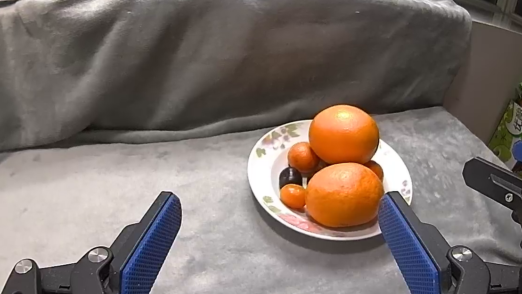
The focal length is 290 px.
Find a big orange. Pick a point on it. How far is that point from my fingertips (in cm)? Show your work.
Where the fingertips would meet: pixel (279, 192), depth: about 13.1 cm
Big orange: pixel (344, 133), depth: about 27.0 cm
Forward = object depth - fingertip depth = 27.0 - 13.1 = 13.9 cm
Right of the fingertips: about 6.1 cm
Down from the fingertips: about -1.8 cm
Straight-line distance = sqrt(forward^2 + right^2 + down^2) = sqrt(13.9^2 + 6.1^2 + (-1.8)^2) = 15.3 cm
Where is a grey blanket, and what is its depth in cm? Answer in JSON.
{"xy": [174, 50], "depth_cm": 32.0}
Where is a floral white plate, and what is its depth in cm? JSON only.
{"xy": [268, 159], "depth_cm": 31.8}
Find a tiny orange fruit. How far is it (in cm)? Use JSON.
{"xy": [302, 157], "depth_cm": 31.4}
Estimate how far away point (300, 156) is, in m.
0.314
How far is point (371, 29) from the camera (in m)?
0.380
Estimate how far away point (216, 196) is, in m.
0.290
